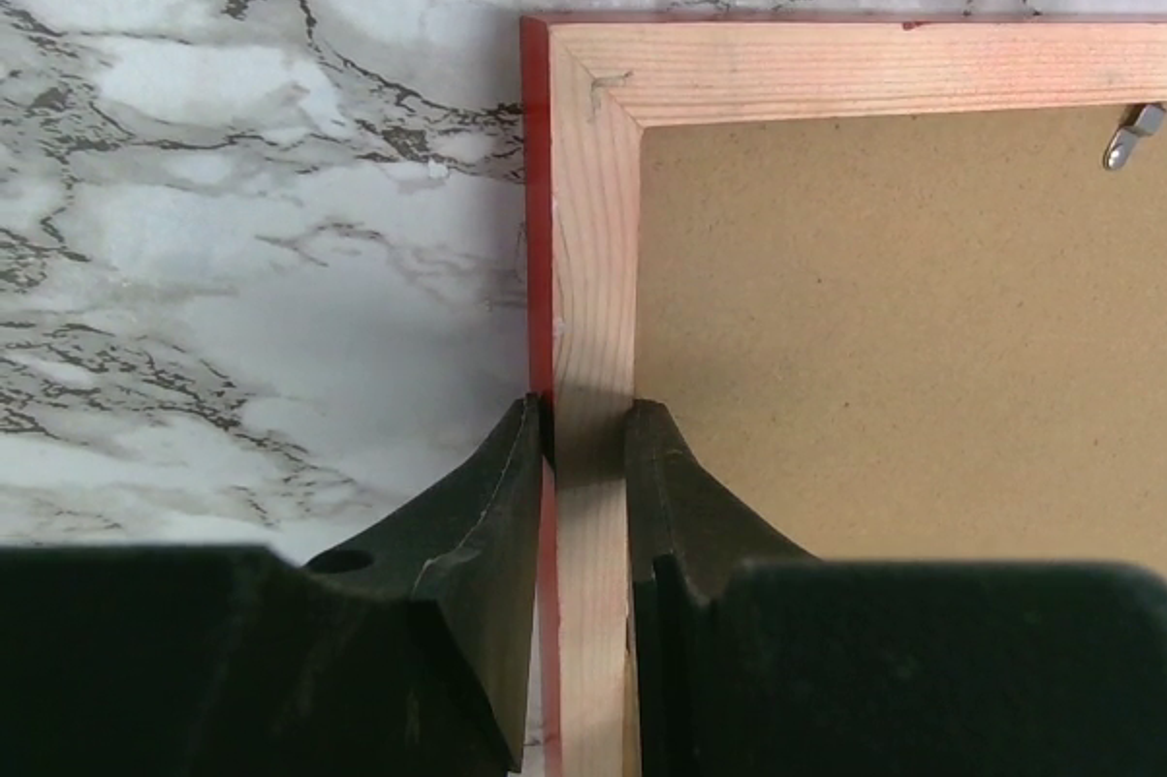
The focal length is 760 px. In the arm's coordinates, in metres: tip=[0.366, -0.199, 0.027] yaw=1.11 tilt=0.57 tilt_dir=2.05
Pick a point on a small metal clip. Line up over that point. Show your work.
Small metal clip: at (1148, 115)
Going straight down, the gripper lands at: (574, 393)
Offset right in the picture ≈ 0.127 m
Offset up in the picture ≈ 0.052 m
Picture right, in the arm's axes = (cos(yaw), sin(yaw)) = (cos(1.11), sin(1.11)) = (0.445, 0.896)
Picture up, in the arm's axes = (-sin(yaw), cos(yaw)) = (-0.896, 0.445)
Move = offset right · picture right + offset up · picture up = 0.127 · (0.445, 0.896) + 0.052 · (-0.896, 0.445) = (0.010, 0.137) m
Goal = tip + move = (0.366, -0.199) + (0.010, 0.137) = (0.376, -0.062) m
Distance to move = √(0.010² + 0.137²) = 0.137 m
Already lined up (within 0.02 m)? 0.137 ≥ 0.02, so no
